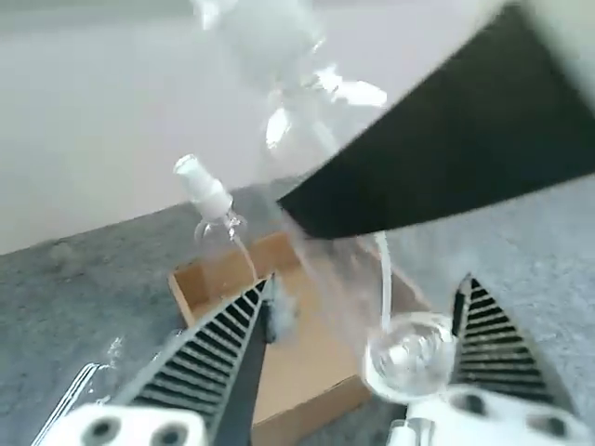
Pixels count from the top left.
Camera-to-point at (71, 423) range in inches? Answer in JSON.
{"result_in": 3}
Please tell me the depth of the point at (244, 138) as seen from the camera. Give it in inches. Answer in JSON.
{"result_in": 21}
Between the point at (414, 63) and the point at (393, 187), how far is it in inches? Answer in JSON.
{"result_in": 22}
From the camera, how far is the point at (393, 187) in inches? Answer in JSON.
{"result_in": 3}
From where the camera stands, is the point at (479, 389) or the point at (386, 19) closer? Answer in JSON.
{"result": "point at (479, 389)"}
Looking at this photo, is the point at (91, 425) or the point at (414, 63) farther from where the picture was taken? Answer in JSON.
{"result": "point at (414, 63)"}
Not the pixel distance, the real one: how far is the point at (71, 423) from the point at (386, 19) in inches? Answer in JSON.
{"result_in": 21}
